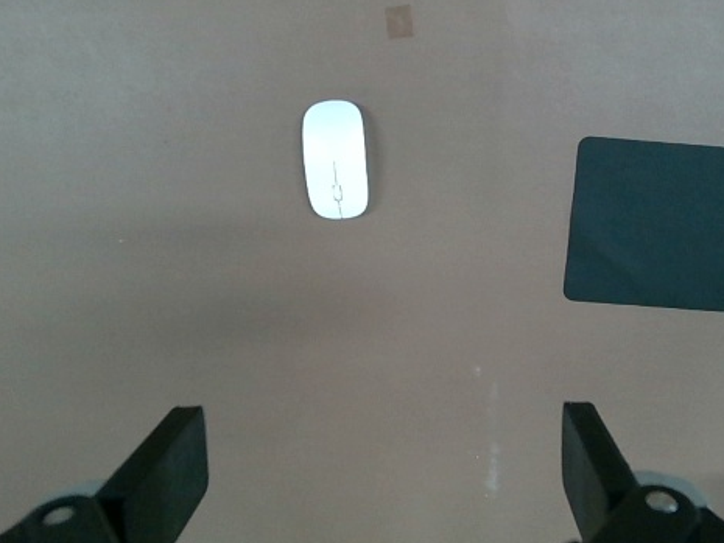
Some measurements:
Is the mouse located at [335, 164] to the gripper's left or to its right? left
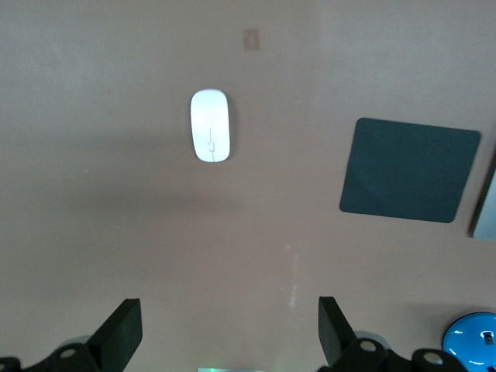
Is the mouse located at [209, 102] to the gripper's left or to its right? left
